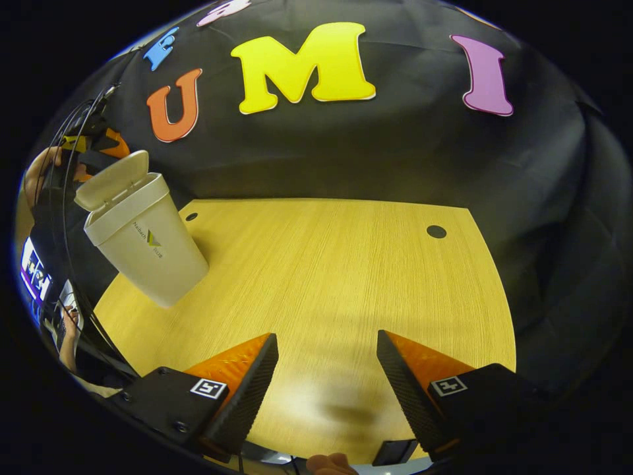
<question>Now find how far the spot at column 226, row 107 is from the spot at column 258, row 184. [cm] A rough figure will do.</question>
<answer>Roughly 33 cm in a straight line.</answer>
<question>For the log: distance between the spot at column 242, row 357 and the spot at column 304, row 319, in cm? A rough figure will do.</question>
<answer>About 28 cm apart.</answer>
<question>Depth estimate for the spot at column 226, row 107, please. [cm] A rough figure will do.</question>
<answer>Close to 48 cm.</answer>
<question>farther from camera: the spot at column 258, row 184 or the spot at column 304, row 319?</question>
<answer>The spot at column 258, row 184, by depth.</answer>
